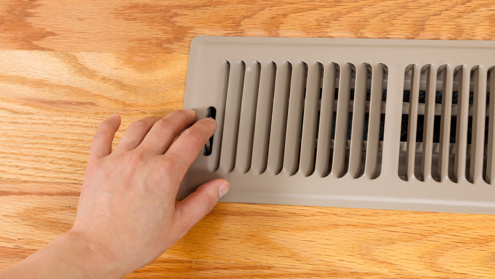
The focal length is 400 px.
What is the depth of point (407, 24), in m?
0.35
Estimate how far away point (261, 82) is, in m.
0.35
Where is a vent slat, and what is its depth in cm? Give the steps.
Position in the image: (478, 125)
Opposite edges: (475, 183), (480, 65)
Apparent size = √((480 - 475)² + (183 - 65)²) = 118 px
True size ≈ 9.6 cm
Depth = focal length · true size / apparent size = 400 · 9.6 / 118 = 32.5 cm
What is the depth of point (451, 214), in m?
0.32
